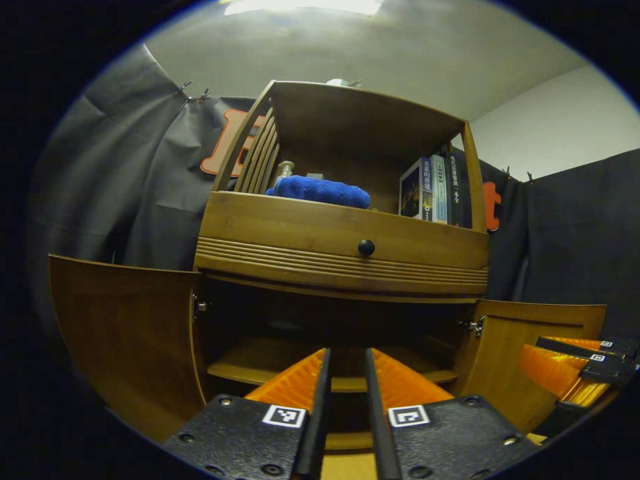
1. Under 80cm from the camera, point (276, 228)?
Yes
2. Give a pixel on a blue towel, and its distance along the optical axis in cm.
(321, 190), 39.5cm
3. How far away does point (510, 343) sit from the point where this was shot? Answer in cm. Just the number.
21.9
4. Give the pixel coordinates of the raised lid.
Not in the image
